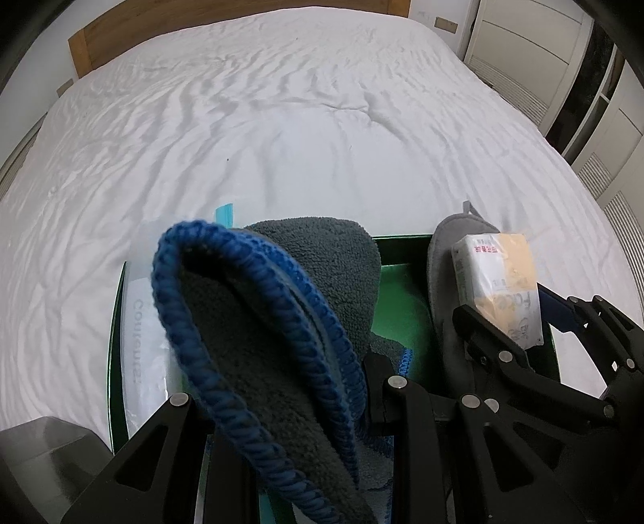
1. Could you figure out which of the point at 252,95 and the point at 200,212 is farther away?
the point at 252,95
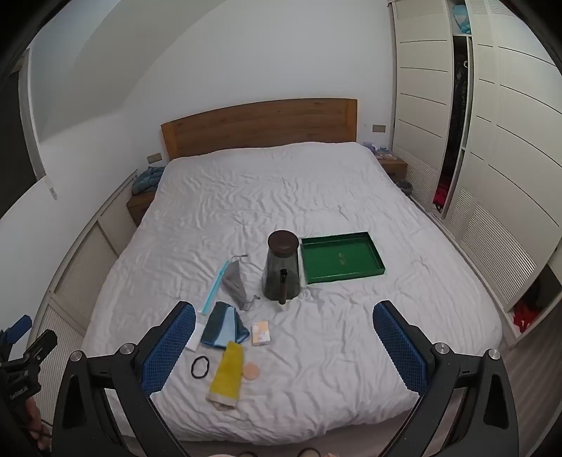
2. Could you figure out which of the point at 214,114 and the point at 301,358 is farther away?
the point at 214,114
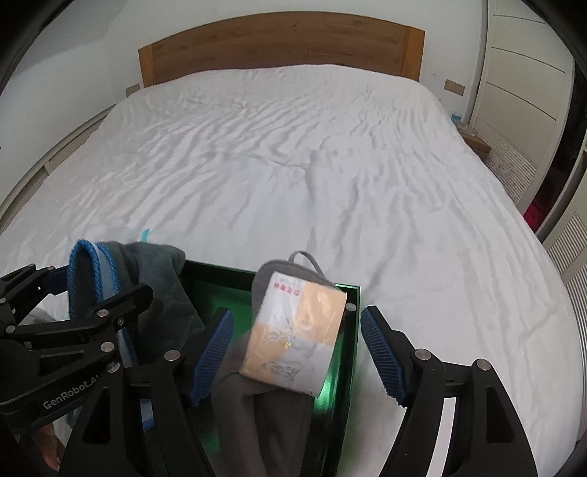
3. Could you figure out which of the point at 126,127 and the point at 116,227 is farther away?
the point at 126,127
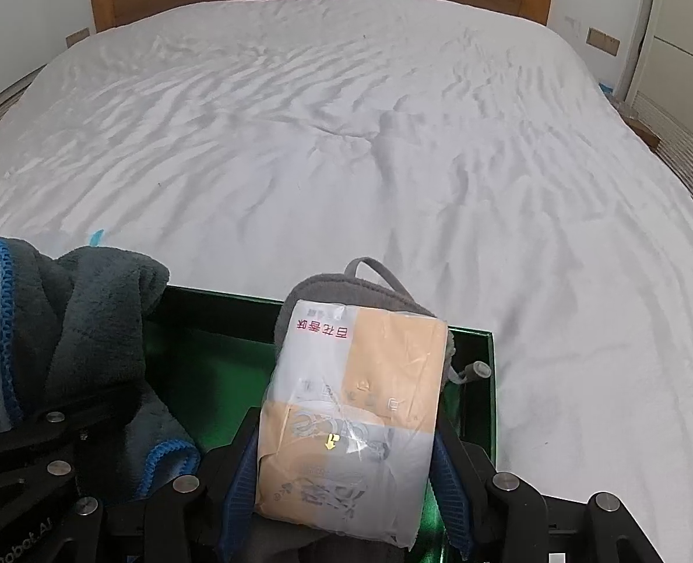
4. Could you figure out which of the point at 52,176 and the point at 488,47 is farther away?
the point at 488,47
